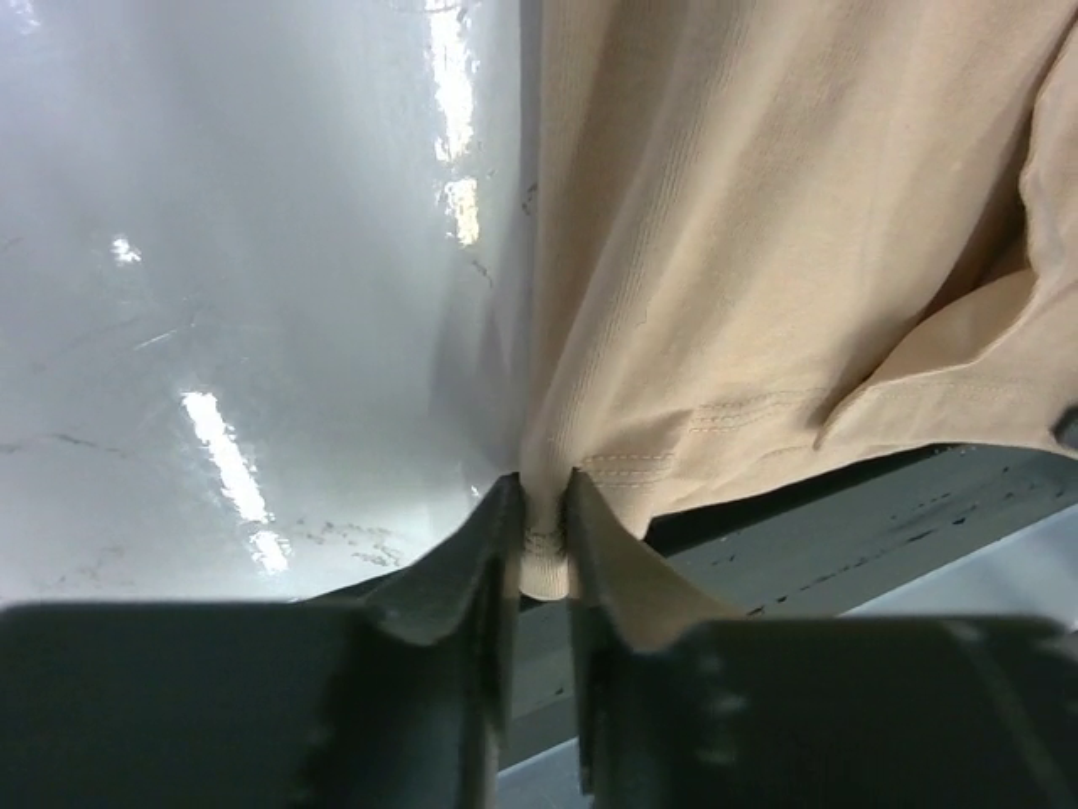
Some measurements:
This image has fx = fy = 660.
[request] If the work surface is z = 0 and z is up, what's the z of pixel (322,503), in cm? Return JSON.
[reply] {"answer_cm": 0.0}
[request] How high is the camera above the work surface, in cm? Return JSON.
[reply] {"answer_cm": 9.5}
